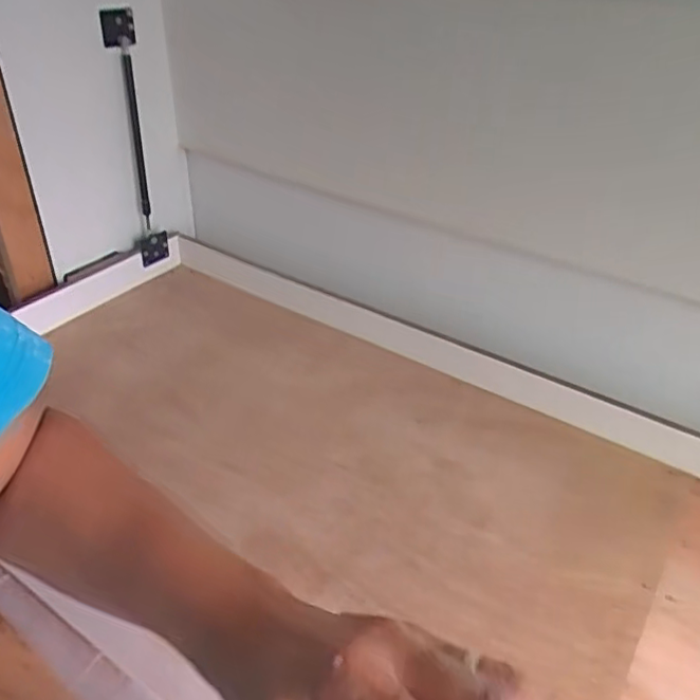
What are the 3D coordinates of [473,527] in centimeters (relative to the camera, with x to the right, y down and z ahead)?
(18.9, 27.2, 98.7)

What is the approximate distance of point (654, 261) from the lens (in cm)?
103.2

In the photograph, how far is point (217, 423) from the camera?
1192 mm

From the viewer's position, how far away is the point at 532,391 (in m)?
1.209

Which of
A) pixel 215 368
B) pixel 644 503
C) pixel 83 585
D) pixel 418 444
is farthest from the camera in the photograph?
pixel 215 368

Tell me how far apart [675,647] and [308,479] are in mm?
575

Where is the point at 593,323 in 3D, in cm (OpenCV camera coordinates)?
(46.8, -5.2, 122.7)

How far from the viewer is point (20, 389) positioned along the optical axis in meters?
0.349

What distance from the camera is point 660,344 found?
119.7 cm

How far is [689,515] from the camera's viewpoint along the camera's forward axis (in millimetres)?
1005

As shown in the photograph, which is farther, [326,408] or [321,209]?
[321,209]

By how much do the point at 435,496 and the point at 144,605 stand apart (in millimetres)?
755

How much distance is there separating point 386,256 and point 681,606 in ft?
2.869

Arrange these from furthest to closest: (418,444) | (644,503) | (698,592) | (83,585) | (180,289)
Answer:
(180,289) > (418,444) > (644,503) > (698,592) > (83,585)

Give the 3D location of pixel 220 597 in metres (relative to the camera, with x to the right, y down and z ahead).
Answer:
(-0.064, 0.123, 0.320)

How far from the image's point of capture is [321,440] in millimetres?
1137

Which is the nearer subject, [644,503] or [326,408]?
[644,503]

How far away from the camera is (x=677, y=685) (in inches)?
31.31

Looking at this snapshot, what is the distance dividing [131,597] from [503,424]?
0.902 m

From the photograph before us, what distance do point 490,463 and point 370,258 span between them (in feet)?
1.946

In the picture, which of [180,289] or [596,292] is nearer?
[596,292]

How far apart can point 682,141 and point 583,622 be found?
2.031 feet

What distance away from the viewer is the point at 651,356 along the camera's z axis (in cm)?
123.5
